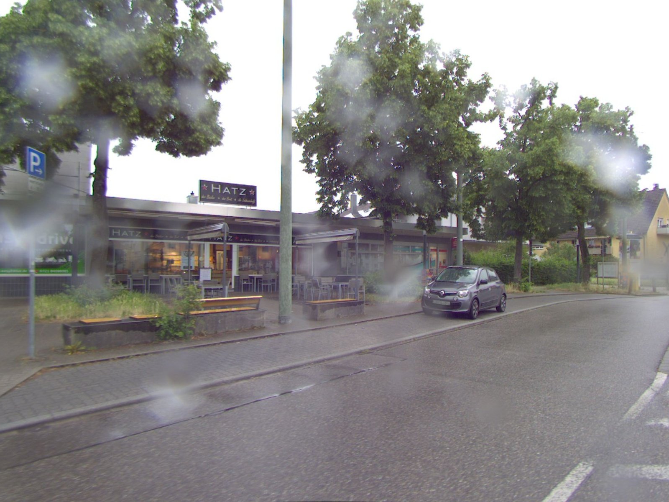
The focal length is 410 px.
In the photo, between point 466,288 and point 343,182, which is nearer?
point 466,288

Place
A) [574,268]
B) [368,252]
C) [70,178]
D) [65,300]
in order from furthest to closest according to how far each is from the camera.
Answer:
[574,268]
[368,252]
[70,178]
[65,300]

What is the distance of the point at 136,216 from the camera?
18.4m

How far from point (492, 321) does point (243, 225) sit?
13.5 meters

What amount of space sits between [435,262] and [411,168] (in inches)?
456

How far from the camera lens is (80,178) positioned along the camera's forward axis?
17.0 m

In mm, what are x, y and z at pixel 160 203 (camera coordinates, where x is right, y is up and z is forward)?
(-7438, 1957, 17590)

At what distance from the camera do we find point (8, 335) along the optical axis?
7.92m

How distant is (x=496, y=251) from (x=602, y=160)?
9.59 metres

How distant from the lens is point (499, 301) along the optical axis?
14.2 meters

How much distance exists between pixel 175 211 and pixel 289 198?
9491mm

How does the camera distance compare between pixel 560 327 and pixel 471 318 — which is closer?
pixel 560 327

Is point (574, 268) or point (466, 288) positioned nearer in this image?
point (466, 288)

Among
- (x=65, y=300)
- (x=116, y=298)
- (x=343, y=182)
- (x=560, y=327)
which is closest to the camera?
(x=560, y=327)

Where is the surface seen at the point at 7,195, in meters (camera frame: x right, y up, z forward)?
(-11.81, 1.93, 14.78)

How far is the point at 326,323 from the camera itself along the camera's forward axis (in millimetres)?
10179

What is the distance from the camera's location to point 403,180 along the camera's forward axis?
18.1 meters

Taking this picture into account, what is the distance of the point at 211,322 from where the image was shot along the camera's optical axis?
8736 mm

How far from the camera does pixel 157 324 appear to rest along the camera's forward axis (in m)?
7.86

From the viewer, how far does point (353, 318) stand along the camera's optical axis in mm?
11062

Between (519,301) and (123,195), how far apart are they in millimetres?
16497

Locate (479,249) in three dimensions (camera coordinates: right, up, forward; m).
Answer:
(11.32, 0.15, 32.22)

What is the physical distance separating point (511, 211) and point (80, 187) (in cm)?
2093
